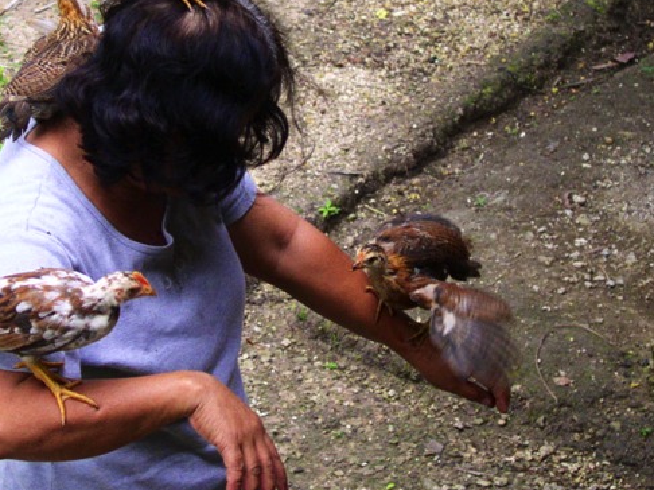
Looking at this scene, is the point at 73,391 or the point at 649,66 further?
the point at 649,66

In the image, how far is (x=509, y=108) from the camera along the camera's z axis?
624 cm

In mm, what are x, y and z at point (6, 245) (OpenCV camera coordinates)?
(-542, 2, 2374)

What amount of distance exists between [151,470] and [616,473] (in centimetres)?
230

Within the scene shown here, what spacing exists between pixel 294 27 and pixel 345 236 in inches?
53.8

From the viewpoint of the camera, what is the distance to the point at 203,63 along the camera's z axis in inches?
93.6

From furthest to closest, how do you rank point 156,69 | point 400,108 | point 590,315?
1. point 400,108
2. point 590,315
3. point 156,69

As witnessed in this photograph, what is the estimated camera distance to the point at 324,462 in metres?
4.62

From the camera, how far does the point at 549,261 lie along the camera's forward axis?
540 cm

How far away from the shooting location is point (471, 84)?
621 cm

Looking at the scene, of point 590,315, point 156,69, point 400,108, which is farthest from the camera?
point 400,108

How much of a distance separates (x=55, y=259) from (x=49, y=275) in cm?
11

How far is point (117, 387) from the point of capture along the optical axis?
2.44 m

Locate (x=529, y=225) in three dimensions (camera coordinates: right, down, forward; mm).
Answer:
(775, -77, 5575)

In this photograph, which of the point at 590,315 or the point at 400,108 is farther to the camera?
the point at 400,108

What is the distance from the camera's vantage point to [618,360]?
4950 mm

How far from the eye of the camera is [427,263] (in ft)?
11.0

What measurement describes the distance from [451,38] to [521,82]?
0.41m

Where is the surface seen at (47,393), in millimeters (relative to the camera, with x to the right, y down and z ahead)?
(-466, 249, 2358)

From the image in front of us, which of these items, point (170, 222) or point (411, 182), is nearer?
point (170, 222)

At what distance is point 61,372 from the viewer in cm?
243

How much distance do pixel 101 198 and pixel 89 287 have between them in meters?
0.22

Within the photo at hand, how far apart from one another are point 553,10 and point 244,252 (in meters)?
3.97
